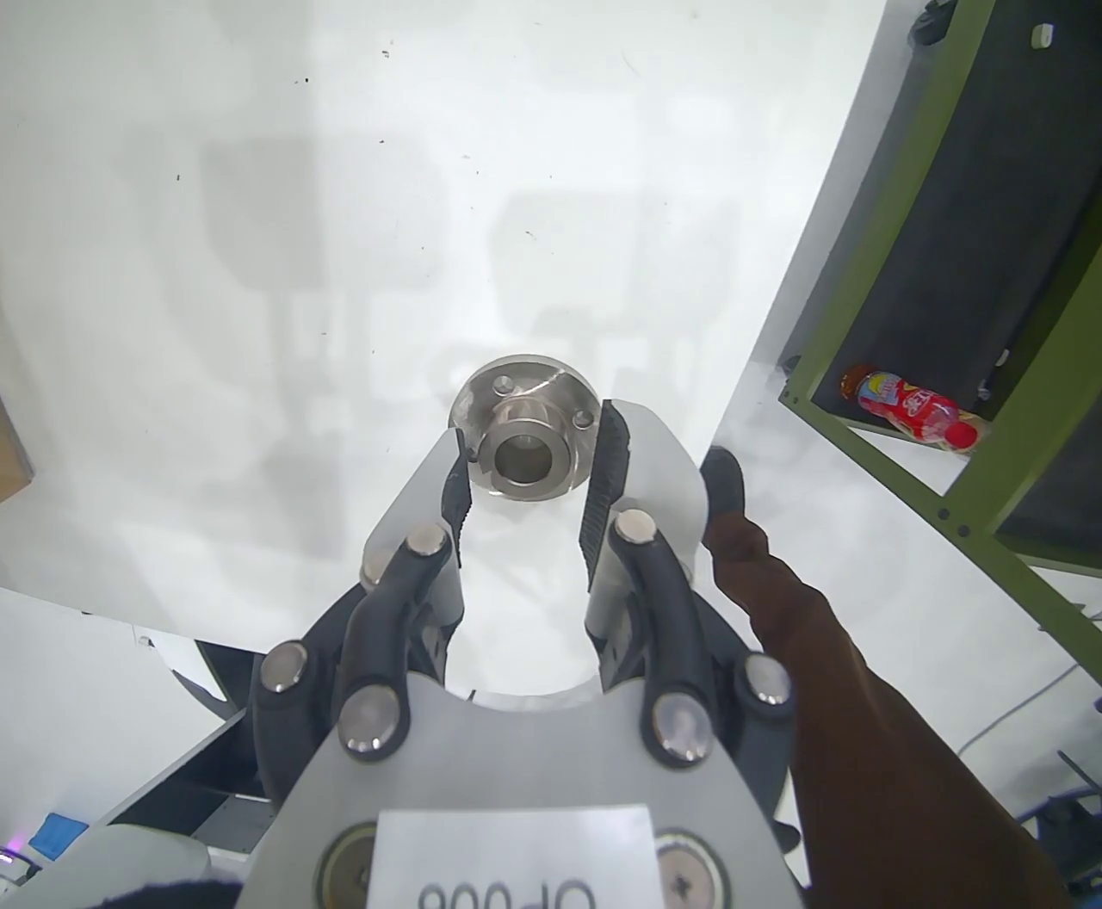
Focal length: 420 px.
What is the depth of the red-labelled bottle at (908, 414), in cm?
56.0
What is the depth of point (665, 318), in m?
0.136
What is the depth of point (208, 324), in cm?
14.0
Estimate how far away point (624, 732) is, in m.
0.058
